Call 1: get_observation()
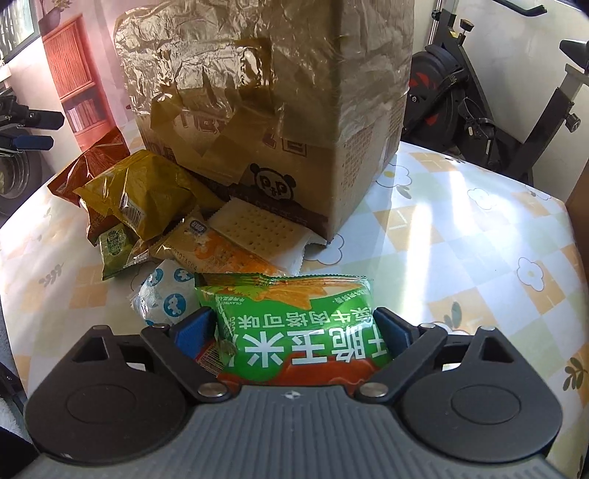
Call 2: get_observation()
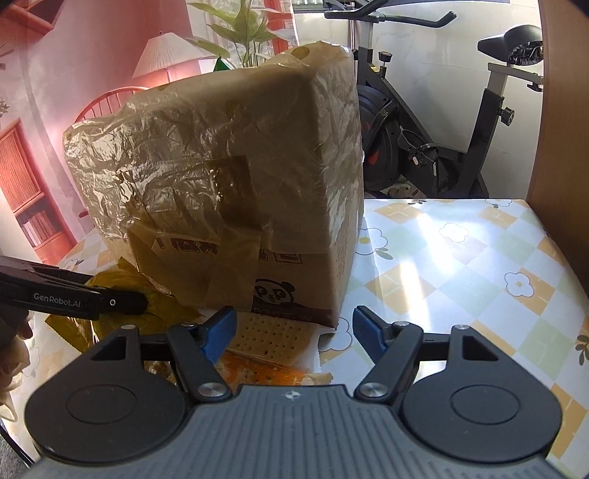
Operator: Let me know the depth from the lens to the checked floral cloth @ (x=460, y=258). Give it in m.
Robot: roughly 0.28 metres
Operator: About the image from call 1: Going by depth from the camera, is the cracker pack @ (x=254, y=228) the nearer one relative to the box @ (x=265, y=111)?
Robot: no
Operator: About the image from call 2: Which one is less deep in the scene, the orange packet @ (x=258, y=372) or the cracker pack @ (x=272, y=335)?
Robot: the orange packet
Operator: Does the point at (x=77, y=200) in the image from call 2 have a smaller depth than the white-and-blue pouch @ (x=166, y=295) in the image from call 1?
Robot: no
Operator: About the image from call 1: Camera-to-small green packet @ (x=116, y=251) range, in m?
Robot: roughly 0.24 metres
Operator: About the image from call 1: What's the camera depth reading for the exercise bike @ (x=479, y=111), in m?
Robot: roughly 0.60 metres
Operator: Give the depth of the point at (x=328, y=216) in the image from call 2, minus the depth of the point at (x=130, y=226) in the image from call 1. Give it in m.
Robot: -0.04 metres
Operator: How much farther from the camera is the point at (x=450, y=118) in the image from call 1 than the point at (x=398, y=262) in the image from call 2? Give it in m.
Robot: 0.56 metres
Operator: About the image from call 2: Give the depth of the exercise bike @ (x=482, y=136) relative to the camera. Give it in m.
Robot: roughly 0.65 metres
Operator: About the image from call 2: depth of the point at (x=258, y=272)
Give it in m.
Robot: roughly 0.22 metres
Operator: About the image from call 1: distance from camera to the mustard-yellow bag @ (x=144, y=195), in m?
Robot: roughly 0.20 metres
